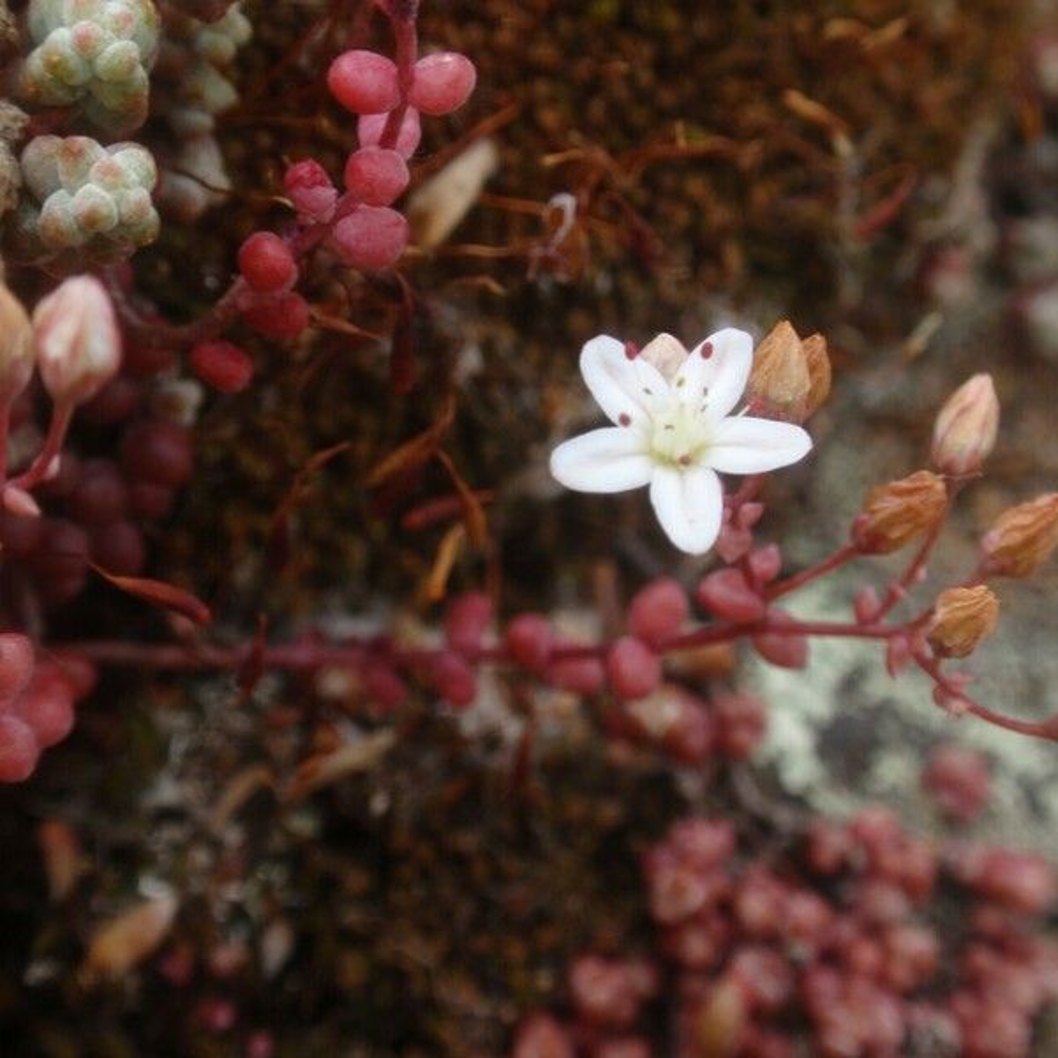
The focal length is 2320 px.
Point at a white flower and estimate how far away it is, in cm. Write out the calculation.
Pixel: (674, 431)
Endpoints: (559, 445), (806, 454)
Size in pixels = √((806 − 559)² + (454 − 445)²) = 247 px
True size ≈ 1.2 cm
Distance = focal length × true size ÷ size in pixels = 2320 × 1.2 ÷ 247 = 11.3 cm
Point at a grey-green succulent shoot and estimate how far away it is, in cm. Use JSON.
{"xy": [85, 201], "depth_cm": 10.6}
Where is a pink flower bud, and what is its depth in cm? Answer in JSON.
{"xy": [76, 341], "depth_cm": 9.9}
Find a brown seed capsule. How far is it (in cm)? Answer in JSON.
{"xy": [782, 374], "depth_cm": 11.0}
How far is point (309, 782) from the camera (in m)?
0.134
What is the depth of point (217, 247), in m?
0.127
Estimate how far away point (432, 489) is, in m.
0.140
